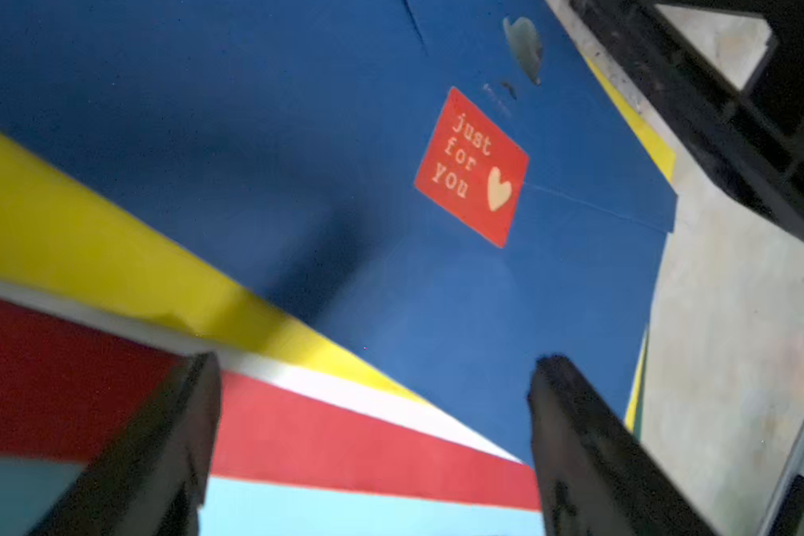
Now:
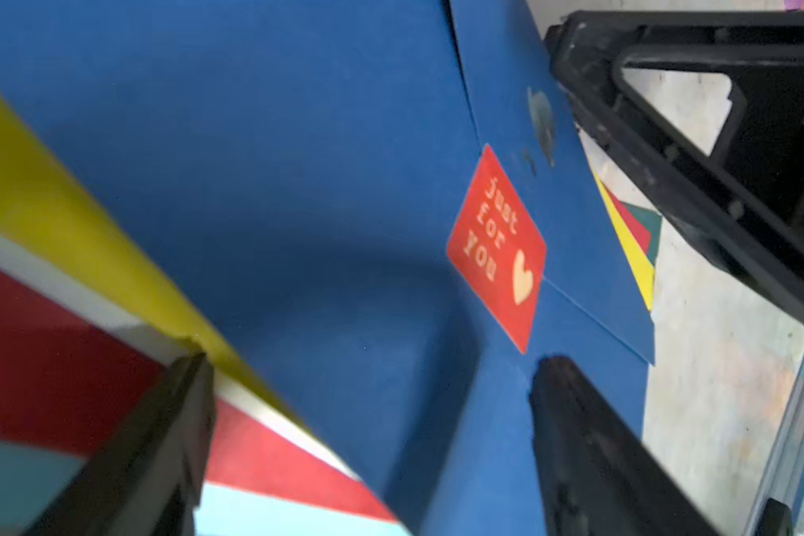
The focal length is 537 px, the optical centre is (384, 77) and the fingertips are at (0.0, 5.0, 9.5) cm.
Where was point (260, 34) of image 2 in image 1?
[230, 38]
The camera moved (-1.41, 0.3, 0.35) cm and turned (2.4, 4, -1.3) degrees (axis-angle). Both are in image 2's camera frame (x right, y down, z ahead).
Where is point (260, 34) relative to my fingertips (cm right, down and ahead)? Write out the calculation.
Match in image 1: (230, 38)
Lens distortion: small
Corrected for the turn = (230, 38) rotated by (-2.4, -4, 1.3) degrees = (190, 56)
Disparity in x = 190 - 260 = -70 px
Pixels from centre = 190 - 384 = -194 px
Depth = (focal length * move right - pixels from centre * move ahead) / disparity = (537 * (-1.41) - (-194) * 0.35) / (-70) = (-757.17 - (-67.9)) / (-70) = -689.27 / (-70) = 9.8 cm
Right of the camera = (x - centre x) * depth / focal length = (260 - 384) * 9.8 / 537 = -2.3 cm
Down from the camera = (y - centre y) * depth / focal length = (34 - 77) * 9.8 / 537 = -0.8 cm
Offset = (right, down, depth) - fingertips = (-2.3, -0.8, 9.8) - (0.0, 5.0, 9.5) = (-2.3, -5.8, 0.3) cm
Between the fingers? no
